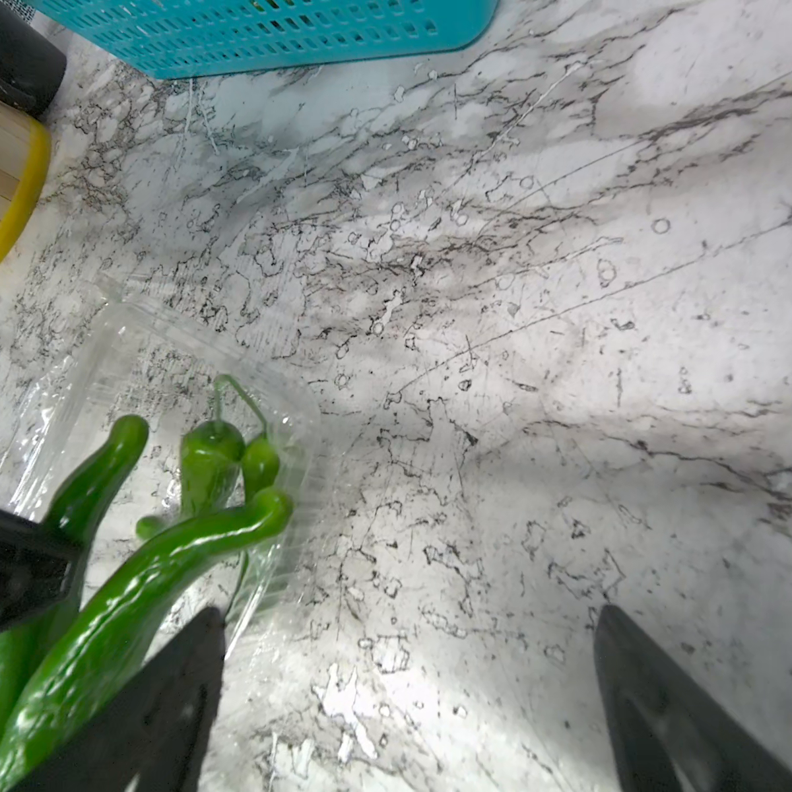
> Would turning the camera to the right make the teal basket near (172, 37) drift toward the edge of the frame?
Yes
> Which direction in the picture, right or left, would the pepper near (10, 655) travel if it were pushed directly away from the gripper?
Left
